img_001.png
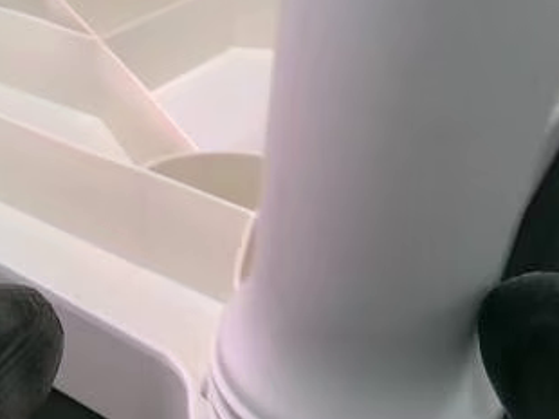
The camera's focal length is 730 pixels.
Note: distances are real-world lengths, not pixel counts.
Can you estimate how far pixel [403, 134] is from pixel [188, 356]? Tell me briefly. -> Around 0.058 meters, point to point.
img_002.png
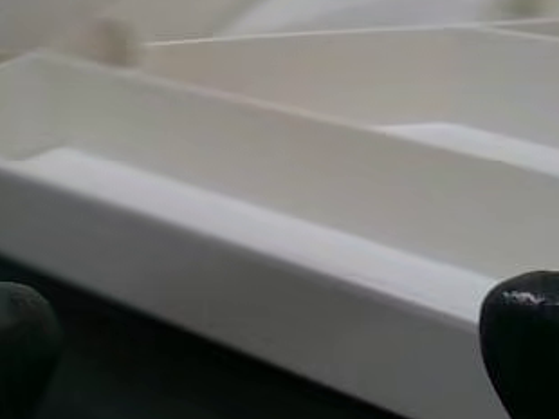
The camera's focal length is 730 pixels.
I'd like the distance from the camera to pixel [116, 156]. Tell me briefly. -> The depth is 0.218 meters.
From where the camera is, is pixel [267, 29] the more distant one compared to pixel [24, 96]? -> Yes.
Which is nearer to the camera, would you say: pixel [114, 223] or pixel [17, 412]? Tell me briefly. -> Going with pixel [17, 412].
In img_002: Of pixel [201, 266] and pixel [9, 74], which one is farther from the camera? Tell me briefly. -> Pixel [9, 74] is further.
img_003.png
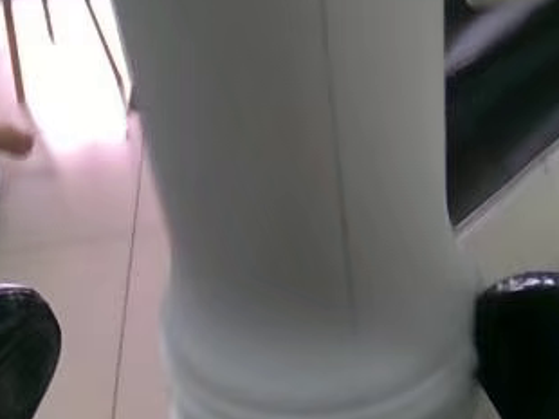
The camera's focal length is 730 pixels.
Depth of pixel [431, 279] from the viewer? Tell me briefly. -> 0.091 meters from the camera.
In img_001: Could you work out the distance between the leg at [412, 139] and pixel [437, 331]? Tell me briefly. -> approx 0.028 meters
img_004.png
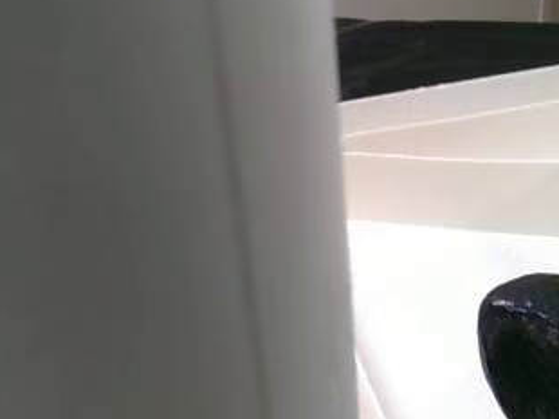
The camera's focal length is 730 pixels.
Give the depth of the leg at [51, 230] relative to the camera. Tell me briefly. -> 0.040 meters from the camera.
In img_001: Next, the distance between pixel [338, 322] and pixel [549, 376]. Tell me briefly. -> Approximately 0.025 meters.
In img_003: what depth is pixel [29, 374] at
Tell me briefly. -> I'd estimate 0.092 meters.
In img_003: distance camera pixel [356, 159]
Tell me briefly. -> It's roughly 0.080 meters from the lens.
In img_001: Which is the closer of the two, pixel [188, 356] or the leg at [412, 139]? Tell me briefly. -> The nearer one is the leg at [412, 139].
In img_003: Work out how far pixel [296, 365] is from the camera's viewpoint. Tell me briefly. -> Maybe 0.093 meters.
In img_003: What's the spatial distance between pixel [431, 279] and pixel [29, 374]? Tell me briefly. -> It comes to 0.053 meters.
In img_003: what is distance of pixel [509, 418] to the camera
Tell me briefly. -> Maybe 0.099 meters.
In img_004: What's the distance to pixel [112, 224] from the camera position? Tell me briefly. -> 0.042 meters from the camera.
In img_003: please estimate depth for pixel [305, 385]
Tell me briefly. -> Roughly 0.092 meters.
